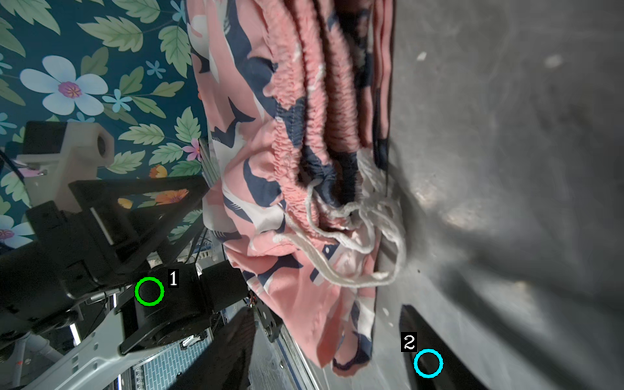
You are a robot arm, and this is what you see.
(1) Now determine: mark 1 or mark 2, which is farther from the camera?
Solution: mark 1
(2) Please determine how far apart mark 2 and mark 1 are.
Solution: 32.2 centimetres
